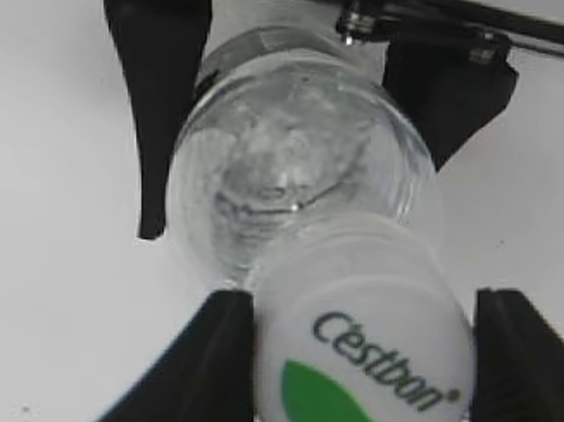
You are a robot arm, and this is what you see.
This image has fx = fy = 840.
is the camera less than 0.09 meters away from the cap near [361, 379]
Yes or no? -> No
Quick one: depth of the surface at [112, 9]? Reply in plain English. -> About 0.201 meters from the camera.
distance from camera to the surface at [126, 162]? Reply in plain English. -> About 0.301 meters from the camera.
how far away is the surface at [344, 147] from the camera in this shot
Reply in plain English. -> Around 0.175 meters.
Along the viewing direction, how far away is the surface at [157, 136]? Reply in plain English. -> 0.222 meters, roughly.
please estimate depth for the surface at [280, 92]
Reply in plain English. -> Approximately 0.184 meters.
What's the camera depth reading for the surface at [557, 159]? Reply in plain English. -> 0.323 meters.
